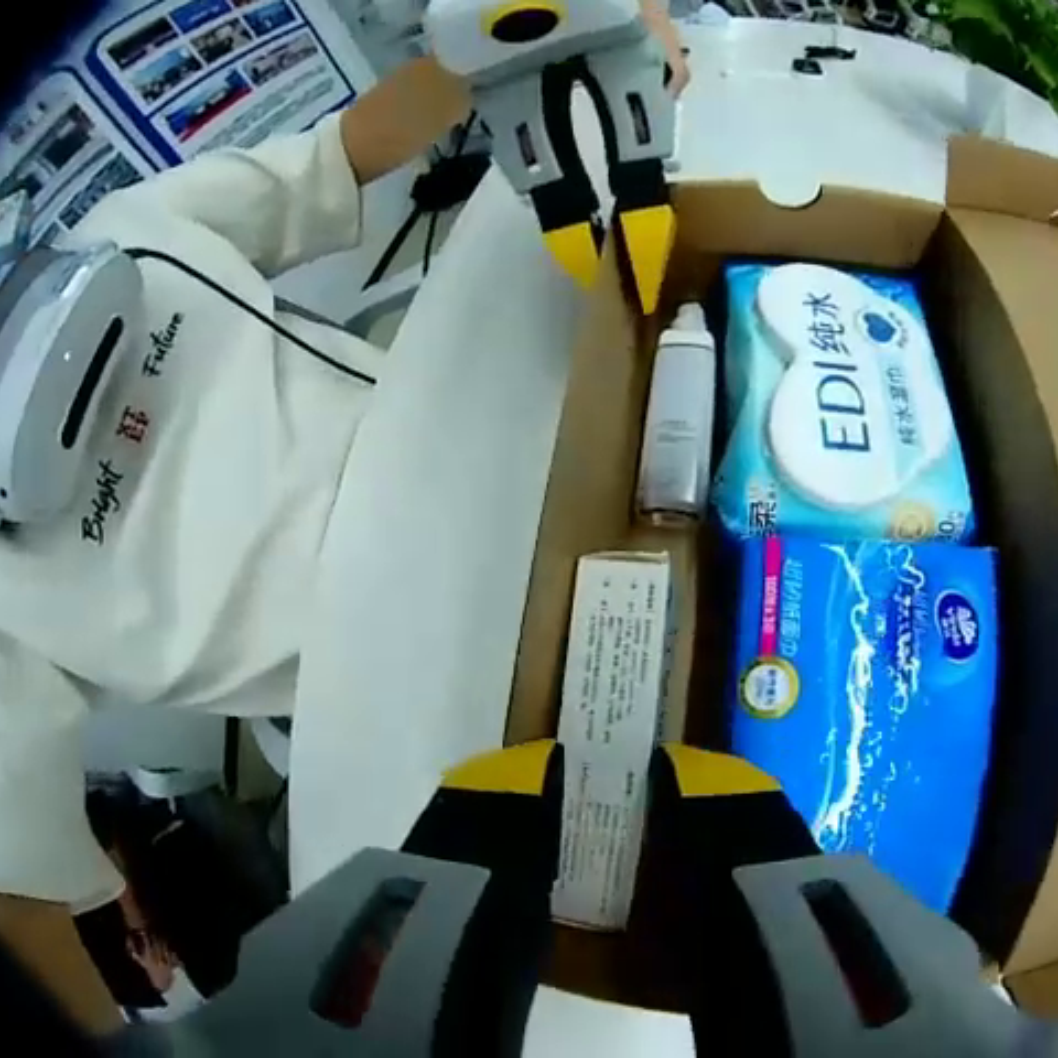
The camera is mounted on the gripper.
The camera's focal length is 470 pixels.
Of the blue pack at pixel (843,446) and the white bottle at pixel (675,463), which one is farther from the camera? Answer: white bottle
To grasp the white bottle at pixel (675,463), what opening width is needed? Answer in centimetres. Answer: 2.7
